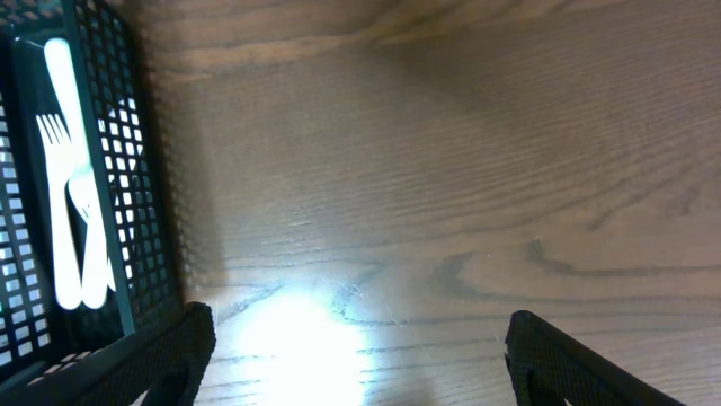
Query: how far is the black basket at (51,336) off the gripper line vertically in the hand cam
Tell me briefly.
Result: A correction of 15.1 cm down.
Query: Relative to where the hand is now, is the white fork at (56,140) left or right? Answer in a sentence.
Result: For the white fork at (56,140), it's left.
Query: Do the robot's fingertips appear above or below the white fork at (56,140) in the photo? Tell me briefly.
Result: In the photo, the robot's fingertips are below the white fork at (56,140).
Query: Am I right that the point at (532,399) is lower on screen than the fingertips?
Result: Yes.
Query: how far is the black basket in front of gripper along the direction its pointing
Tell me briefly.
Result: The black basket: 14.8 cm.
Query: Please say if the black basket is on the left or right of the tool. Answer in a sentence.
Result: I'm going with left.
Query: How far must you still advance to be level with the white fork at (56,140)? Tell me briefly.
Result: About 21.2 cm, forward only.
